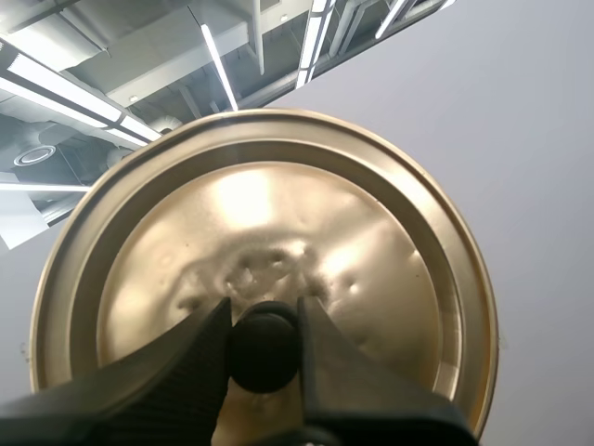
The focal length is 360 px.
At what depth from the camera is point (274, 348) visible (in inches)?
4.64

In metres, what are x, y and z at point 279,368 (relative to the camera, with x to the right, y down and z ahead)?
(-0.008, 0.048, 0.117)

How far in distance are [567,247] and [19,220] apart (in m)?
3.363

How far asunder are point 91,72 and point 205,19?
0.830 m

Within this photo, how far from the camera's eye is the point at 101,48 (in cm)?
221.5

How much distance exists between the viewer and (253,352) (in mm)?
118

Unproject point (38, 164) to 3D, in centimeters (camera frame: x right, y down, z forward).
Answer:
(-221.1, -47.8, 297.9)

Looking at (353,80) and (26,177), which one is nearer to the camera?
(353,80)

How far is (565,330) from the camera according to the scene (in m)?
0.411

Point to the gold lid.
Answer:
[264,260]

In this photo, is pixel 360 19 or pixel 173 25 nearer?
pixel 173 25

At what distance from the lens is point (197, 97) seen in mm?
3379

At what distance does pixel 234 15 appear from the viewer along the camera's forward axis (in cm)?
248.6

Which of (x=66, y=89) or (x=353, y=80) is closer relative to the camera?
(x=353, y=80)

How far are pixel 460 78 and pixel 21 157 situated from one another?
3.392m

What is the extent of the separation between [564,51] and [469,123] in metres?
0.123

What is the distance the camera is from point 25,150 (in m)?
2.760

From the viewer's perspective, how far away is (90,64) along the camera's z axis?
228.8 centimetres
